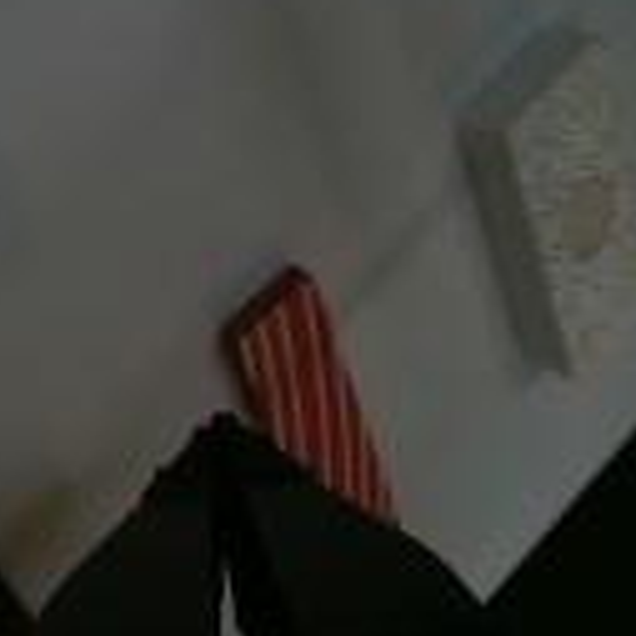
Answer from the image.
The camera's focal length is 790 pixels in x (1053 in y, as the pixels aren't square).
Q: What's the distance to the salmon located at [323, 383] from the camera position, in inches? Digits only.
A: 8.6
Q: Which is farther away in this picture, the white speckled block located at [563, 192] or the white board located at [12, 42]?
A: white speckled block
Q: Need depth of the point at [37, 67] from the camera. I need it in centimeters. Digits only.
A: 17.4
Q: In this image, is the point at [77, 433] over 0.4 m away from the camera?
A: Nope
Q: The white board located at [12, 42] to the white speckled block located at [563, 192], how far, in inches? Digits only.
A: 6.1
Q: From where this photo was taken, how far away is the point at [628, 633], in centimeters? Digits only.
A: 34.3
